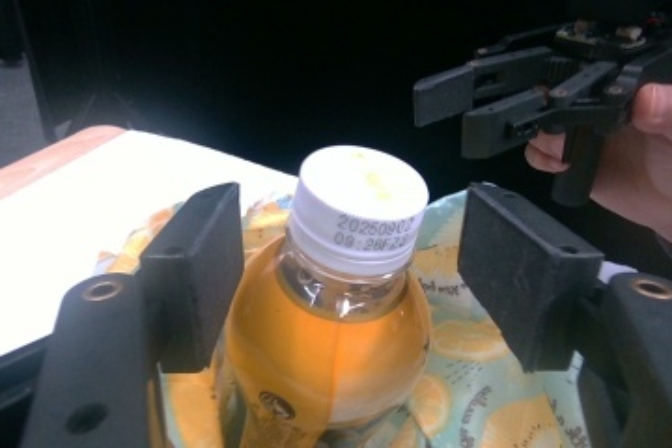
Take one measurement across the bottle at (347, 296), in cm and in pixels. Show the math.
True size ≈ 4.6 cm
Endpoints: (236, 296), (424, 296)
Apparent size = 424 − 236 = 188 px
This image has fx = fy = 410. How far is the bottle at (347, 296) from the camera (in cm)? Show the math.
Distance from the camera = focal length × true size ÷ apparent size = 410 × 4.6 ÷ 188 = 10.0 cm
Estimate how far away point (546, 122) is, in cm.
19.2
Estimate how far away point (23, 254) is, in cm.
27.2
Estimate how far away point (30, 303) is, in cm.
24.4
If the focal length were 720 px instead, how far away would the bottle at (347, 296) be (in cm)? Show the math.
Distance from the camera = focal length × true size ÷ apparent size = 720 × 4.6 ÷ 188 = 17.6 cm
